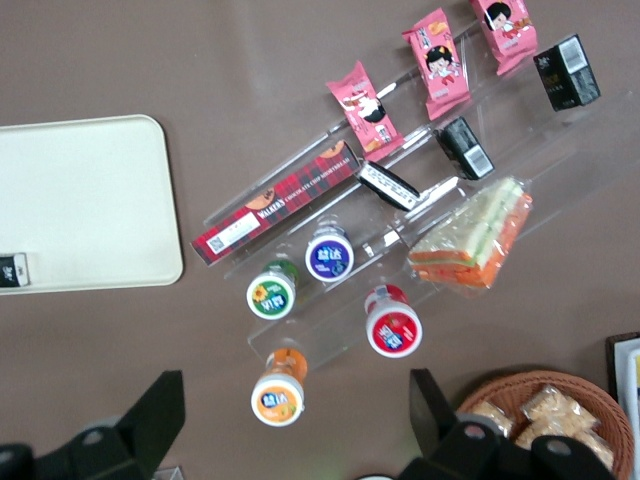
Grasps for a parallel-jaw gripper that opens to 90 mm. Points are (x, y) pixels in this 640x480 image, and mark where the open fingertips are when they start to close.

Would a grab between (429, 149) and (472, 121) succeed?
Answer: Yes

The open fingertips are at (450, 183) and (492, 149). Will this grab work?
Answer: Yes

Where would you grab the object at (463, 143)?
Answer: [[460, 114], [466, 190]]

